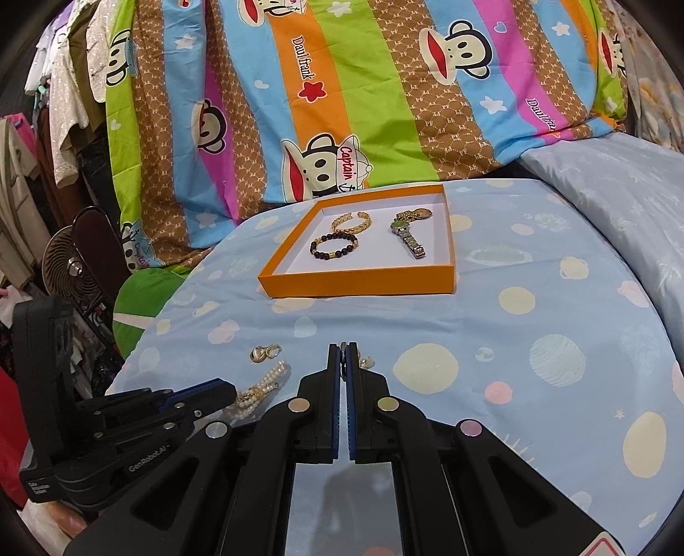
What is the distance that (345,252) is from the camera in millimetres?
327

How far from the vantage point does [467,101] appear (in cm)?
44.7

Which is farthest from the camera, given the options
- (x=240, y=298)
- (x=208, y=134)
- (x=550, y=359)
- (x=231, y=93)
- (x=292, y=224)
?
(x=208, y=134)

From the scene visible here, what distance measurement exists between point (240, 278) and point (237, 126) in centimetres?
54.4

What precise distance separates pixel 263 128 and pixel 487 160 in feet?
1.738

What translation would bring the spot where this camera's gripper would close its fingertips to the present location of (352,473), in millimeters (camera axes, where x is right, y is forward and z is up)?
(5, 7, -80)

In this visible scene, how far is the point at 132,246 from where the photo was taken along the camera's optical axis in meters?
0.528

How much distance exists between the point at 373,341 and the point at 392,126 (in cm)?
49.8

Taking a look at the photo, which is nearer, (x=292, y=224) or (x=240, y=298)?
(x=240, y=298)

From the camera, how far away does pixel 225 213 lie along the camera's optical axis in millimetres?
693

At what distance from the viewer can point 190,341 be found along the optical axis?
290mm

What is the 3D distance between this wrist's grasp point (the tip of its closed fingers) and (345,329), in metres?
0.105

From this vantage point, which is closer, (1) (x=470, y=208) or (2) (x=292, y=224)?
(1) (x=470, y=208)

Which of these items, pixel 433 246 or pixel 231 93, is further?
pixel 231 93

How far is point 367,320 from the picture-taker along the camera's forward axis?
234mm

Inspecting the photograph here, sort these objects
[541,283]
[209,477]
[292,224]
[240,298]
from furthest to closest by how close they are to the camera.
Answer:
1. [292,224]
2. [240,298]
3. [541,283]
4. [209,477]

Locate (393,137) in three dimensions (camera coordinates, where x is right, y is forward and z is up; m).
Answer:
(0.110, 0.516, 0.335)

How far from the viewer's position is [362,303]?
0.830 ft

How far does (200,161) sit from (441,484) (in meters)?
0.823

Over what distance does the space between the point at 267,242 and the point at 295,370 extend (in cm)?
27.5

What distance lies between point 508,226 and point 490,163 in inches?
9.23

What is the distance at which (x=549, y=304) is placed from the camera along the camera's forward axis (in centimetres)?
17.9

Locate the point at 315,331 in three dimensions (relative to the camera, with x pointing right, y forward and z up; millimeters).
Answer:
(-26, 243, -41)

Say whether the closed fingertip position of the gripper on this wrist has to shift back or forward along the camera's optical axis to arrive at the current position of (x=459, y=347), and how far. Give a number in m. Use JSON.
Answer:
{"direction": "forward", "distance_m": 0.055}

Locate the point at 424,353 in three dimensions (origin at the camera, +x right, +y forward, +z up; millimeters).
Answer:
(62, 191, -50)

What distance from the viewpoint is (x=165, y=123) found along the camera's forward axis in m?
0.459

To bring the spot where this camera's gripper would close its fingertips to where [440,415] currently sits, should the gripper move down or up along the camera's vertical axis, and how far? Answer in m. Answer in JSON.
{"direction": "down", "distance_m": 0.046}
